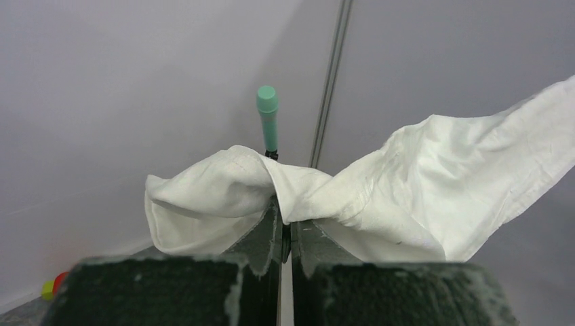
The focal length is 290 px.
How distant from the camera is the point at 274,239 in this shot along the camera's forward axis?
0.291 feet

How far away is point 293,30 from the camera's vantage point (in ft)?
2.771

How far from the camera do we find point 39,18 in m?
0.491

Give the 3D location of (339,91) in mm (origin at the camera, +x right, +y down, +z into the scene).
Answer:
(166, -255, 1032)

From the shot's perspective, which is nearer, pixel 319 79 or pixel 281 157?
pixel 319 79

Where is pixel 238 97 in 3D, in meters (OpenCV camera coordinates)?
(-0.153, -0.189, 0.835)

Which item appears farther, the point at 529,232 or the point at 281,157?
the point at 281,157

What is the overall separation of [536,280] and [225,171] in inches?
36.61

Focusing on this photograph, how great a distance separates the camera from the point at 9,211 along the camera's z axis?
597 mm

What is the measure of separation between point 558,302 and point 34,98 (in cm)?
123.6

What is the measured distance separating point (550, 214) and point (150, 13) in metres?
0.992

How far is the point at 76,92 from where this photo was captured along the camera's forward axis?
22.61 inches

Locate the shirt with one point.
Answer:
(421, 190)

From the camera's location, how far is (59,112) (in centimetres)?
57.1

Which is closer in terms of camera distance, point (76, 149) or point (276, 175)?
point (276, 175)

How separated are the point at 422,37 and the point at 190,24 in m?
0.586

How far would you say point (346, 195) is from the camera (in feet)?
0.421

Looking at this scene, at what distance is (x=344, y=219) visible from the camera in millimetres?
125
